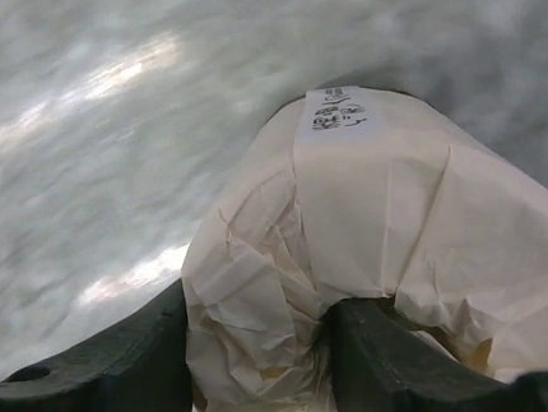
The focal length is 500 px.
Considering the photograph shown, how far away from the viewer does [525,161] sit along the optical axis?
213 mm

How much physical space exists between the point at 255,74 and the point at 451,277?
5.16 inches

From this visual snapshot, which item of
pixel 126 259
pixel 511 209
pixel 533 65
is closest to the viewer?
pixel 511 209

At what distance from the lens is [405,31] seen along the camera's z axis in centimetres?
20.1

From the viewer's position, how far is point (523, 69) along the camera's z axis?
0.201 metres

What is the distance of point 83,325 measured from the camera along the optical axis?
265 millimetres

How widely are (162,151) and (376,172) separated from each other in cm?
13.5

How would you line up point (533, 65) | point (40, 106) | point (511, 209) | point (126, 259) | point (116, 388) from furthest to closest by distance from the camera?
point (126, 259), point (40, 106), point (533, 65), point (511, 209), point (116, 388)

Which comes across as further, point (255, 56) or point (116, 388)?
point (255, 56)

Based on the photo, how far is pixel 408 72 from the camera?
20.6cm

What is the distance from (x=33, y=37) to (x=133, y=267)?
11.2 cm

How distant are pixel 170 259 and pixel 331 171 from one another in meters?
0.147

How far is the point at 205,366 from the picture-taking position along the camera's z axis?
12.0 centimetres

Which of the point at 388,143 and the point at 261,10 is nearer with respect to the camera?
the point at 388,143

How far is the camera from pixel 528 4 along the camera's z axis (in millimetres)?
193

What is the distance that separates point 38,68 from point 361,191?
0.560ft

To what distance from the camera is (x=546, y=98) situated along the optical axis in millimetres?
204

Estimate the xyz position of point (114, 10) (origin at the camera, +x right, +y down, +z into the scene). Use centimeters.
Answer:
(-6.6, -8.0, 20.9)

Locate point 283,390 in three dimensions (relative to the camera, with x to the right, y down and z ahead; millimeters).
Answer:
(2, 47, 125)

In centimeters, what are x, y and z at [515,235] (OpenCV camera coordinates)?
(5.5, 0.7, 11.3)

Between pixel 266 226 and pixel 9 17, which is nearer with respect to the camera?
pixel 266 226

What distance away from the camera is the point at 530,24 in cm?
19.5

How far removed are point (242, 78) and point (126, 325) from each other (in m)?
0.139
